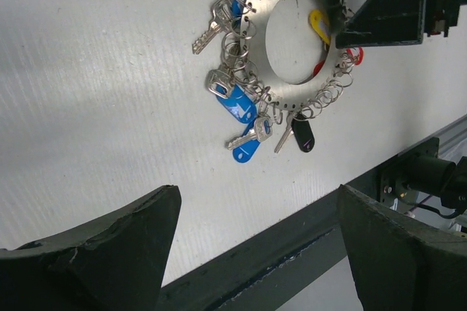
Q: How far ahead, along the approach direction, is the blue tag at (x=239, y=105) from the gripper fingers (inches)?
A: 4.8 inches
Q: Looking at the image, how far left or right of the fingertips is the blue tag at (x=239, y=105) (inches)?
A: 0.7 inches to the left
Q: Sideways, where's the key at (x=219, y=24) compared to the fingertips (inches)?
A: 1.3 inches to the left
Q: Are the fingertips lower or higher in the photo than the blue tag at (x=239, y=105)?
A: lower
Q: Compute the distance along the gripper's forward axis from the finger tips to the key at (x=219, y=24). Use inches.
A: 6.1 inches
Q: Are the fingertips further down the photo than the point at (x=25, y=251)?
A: no
